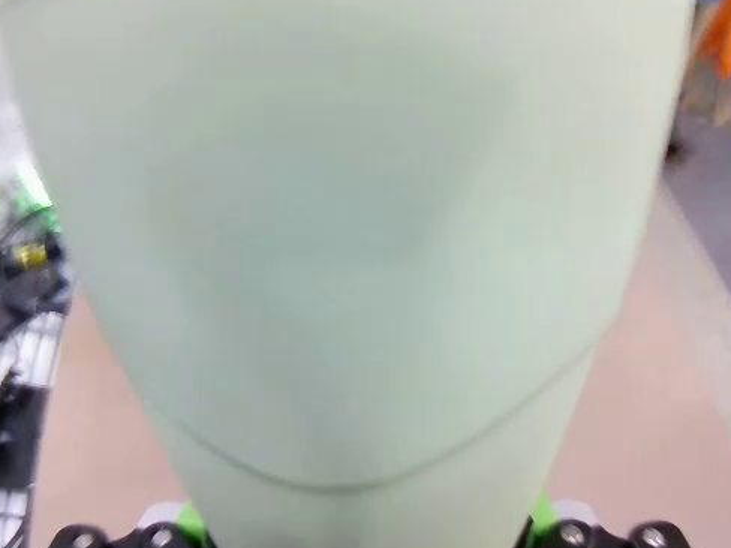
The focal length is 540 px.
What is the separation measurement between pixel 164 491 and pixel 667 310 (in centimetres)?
48.3

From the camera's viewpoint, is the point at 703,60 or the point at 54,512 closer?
the point at 54,512

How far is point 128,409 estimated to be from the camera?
1.352 ft

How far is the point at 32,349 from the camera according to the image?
605 millimetres

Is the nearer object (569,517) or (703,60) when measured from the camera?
(569,517)

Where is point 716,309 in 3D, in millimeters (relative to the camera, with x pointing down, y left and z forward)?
(110, -1175, 1553)

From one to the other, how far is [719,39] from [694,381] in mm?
2411

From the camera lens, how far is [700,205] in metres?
1.888

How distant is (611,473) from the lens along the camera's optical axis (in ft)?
1.248

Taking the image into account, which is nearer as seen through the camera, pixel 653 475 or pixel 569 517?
pixel 569 517

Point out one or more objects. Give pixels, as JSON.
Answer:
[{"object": "cup", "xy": [361, 256]}]

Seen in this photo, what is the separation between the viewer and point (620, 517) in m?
0.356

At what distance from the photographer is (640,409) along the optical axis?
1.363 ft

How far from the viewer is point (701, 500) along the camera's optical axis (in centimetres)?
35.9

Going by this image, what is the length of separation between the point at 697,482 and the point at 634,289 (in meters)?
0.204

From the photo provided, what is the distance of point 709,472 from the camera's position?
1.229 ft

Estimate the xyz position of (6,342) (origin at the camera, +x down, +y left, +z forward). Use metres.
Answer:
(0.088, 0.477, 0.610)

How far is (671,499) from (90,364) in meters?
0.508
